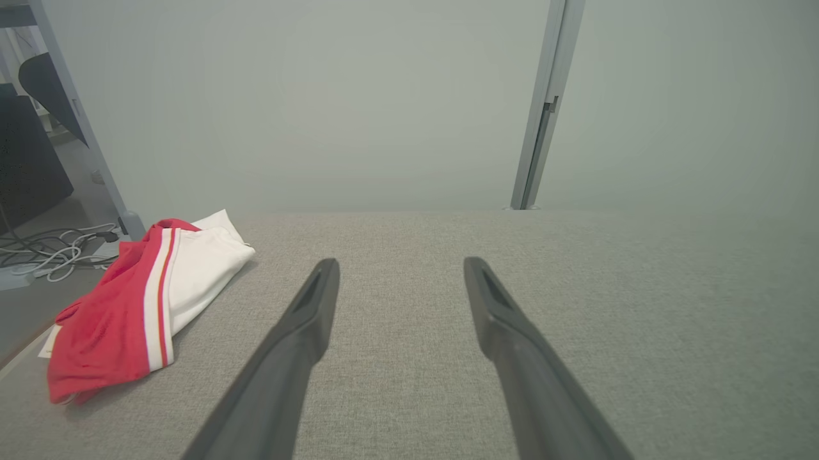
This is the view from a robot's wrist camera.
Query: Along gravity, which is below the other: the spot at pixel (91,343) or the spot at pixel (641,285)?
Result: spot at pixel (641,285)
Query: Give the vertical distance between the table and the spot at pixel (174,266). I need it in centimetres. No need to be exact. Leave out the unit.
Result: 3
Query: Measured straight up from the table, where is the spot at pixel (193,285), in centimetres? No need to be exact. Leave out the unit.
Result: 2
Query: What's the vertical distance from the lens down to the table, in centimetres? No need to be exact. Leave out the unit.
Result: 21
